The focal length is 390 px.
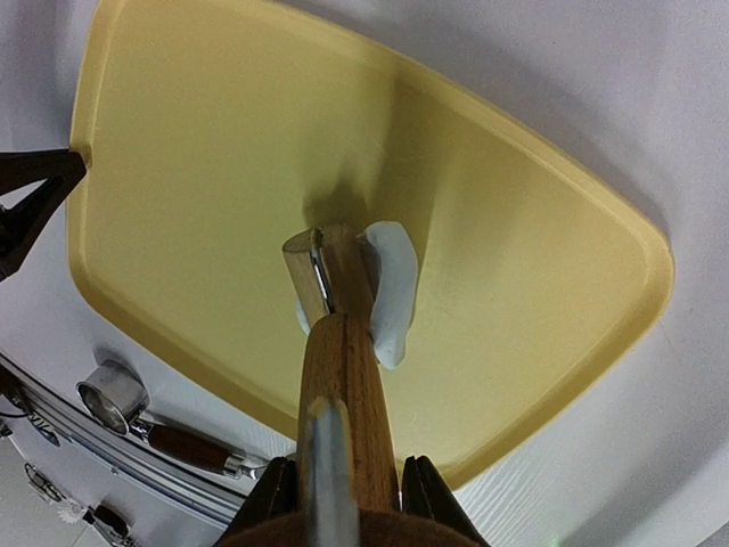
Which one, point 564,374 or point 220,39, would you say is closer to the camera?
point 220,39

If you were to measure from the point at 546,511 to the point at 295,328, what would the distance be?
234 mm

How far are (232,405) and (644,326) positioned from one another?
0.792 ft

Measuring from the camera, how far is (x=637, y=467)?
0.197 meters

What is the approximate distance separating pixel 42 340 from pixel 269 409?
0.288 m

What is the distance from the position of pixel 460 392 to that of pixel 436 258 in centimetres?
7.9

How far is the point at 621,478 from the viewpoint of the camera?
0.669ft

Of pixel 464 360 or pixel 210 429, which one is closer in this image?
pixel 464 360

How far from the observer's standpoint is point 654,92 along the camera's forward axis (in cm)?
11.0

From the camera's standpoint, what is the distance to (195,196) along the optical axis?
18.5cm

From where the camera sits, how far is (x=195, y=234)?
0.196 m

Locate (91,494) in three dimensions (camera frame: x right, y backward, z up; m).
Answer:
(-0.492, -0.537, -0.410)

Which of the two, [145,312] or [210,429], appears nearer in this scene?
[145,312]

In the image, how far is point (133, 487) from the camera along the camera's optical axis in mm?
415

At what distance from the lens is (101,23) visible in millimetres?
146

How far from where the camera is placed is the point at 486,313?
0.173 meters

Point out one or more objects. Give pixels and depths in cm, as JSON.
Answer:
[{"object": "small roller", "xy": [325, 274], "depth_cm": 14.3}, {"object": "cutter", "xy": [112, 393], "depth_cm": 26.4}]

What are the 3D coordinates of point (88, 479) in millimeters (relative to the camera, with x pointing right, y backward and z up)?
(-448, -489, -343)
